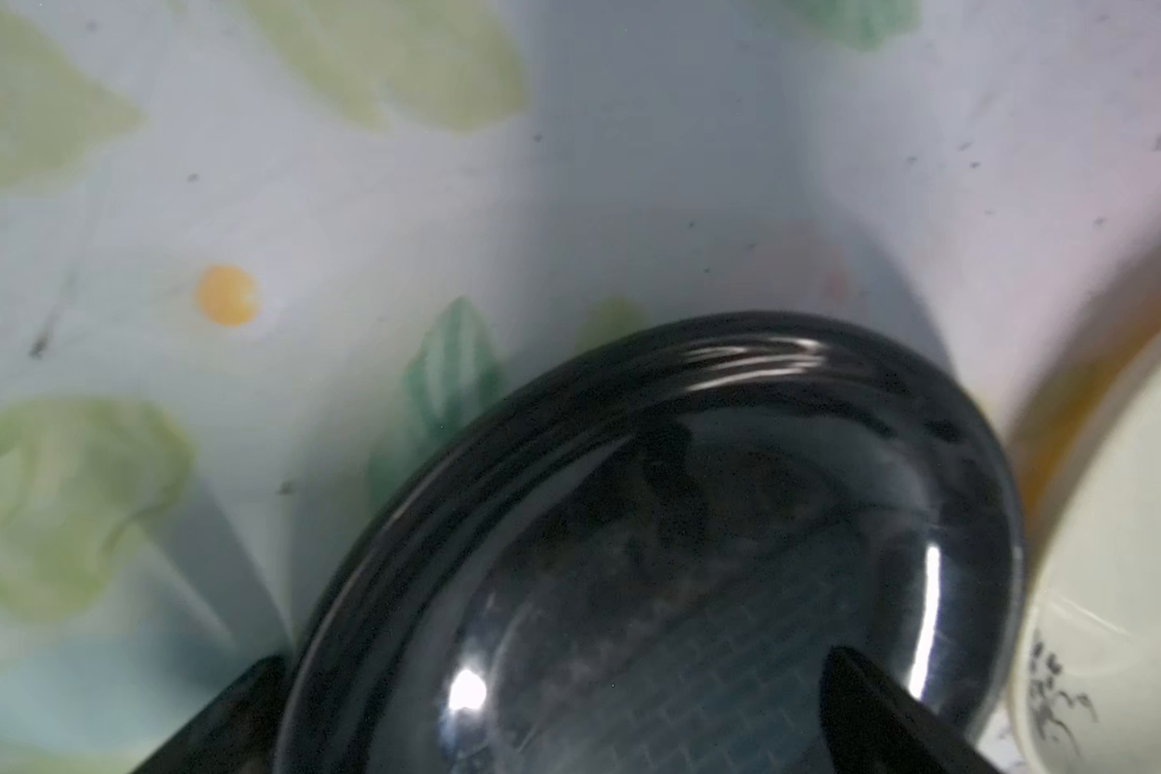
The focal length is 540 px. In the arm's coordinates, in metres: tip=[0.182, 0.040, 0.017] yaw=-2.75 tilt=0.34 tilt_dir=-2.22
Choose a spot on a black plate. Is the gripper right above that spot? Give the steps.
Black plate: pixel (681, 544)
Spot straight below the gripper: (544, 662)
Offset right in the picture ≈ 0.027 m
Offset up in the picture ≈ 0.017 m
Picture right, in the arm's axes = (cos(yaw), sin(yaw)) = (cos(-2.75), sin(-2.75)) = (-0.924, -0.382)
Picture up, in the arm's axes = (-sin(yaw), cos(yaw)) = (0.382, -0.924)
Move = offset right * picture right + offset up * picture up = 0.027 * (-0.924, -0.382) + 0.017 * (0.382, -0.924) = (-0.018, -0.026) m
New position = tip + move = (0.182, 0.040) + (-0.018, -0.026) = (0.164, 0.014) m
Length of the move = sqrt((-0.018)^2 + (-0.026)^2) = 0.032 m
Lined up (within 0.02 m)? 0.032 >= 0.02, so no
